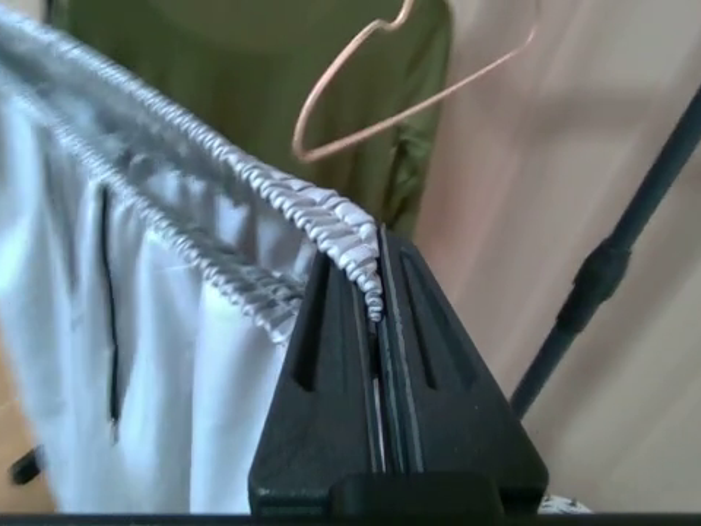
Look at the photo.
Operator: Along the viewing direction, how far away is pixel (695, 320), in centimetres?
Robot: Roughly 63.5 centimetres.
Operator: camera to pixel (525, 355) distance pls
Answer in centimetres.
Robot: Looks like 75.8 centimetres.
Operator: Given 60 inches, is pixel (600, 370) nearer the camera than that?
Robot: yes
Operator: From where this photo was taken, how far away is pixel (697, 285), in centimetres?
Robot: The camera is 61.1 centimetres from pixel (697, 285).
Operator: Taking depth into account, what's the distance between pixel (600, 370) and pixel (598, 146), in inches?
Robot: About 13.8 inches, straight-line.
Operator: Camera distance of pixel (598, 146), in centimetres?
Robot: It's 56.9 centimetres away.
